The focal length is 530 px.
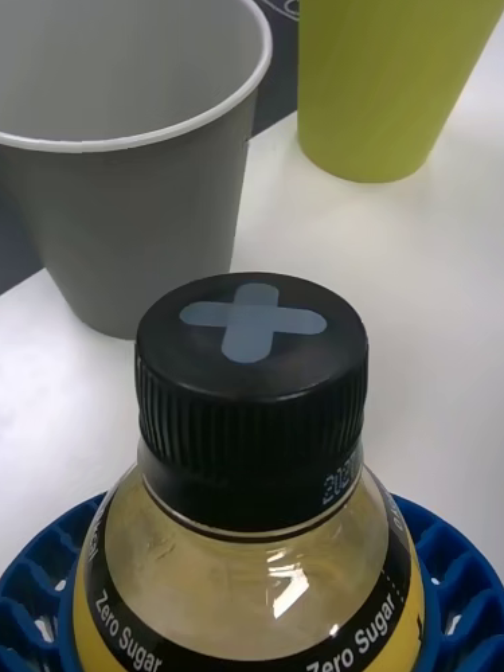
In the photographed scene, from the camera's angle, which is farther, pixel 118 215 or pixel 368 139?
pixel 368 139

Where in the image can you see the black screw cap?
(250,394)

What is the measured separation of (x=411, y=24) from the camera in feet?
1.354

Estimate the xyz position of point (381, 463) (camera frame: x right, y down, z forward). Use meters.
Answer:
(0.101, 0.100, 0.416)

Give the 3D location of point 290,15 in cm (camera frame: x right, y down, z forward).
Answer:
(16.0, -131.8, 212.8)

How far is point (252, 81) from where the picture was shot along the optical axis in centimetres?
29.0

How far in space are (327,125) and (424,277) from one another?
0.183 metres

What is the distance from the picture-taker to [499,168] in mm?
603

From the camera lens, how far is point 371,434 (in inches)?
16.86

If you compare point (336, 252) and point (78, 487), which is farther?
point (336, 252)

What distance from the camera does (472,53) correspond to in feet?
1.514

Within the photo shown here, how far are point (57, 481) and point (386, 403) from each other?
268mm

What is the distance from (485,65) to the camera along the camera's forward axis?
71.4 centimetres

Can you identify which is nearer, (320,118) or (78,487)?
(78,487)

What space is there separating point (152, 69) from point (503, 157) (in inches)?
16.61

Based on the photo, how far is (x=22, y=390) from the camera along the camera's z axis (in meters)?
0.437

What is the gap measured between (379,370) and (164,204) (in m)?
0.242

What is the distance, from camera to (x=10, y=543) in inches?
14.79
